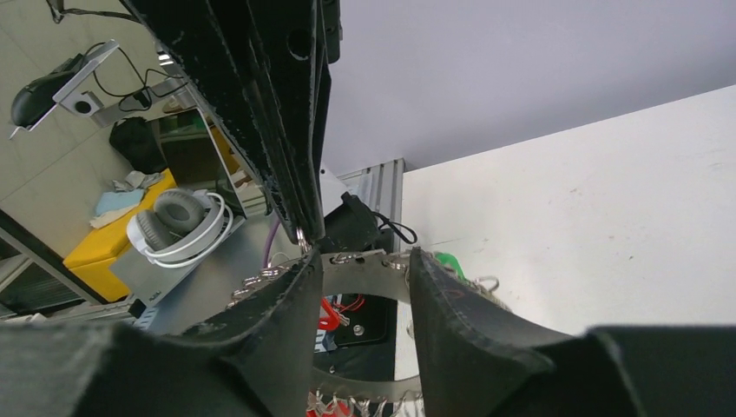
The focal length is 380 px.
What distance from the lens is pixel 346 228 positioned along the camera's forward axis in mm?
451

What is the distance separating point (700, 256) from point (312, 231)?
43.5 cm

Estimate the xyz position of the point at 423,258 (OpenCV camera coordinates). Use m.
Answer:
(0.019, 0.016, 0.128)

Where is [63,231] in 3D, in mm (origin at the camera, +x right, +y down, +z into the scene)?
(-1882, 122, 2287)

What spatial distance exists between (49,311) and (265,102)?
3.214 metres

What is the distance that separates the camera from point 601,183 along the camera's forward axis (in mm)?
512

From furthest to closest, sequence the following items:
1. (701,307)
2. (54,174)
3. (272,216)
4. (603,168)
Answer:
(54,174)
(272,216)
(603,168)
(701,307)

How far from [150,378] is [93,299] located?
9.856 ft

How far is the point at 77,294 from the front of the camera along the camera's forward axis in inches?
93.96

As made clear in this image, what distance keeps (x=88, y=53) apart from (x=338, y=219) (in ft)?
1.624

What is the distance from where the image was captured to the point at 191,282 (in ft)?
2.308

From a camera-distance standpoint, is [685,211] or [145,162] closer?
[685,211]

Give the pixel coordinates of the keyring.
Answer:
[373,272]

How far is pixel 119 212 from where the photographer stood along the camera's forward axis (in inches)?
94.97

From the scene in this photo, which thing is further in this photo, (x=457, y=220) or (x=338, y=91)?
(x=338, y=91)

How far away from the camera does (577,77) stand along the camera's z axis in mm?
651

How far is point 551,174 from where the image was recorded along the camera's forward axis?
563 millimetres

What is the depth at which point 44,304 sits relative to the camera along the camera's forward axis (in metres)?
2.454
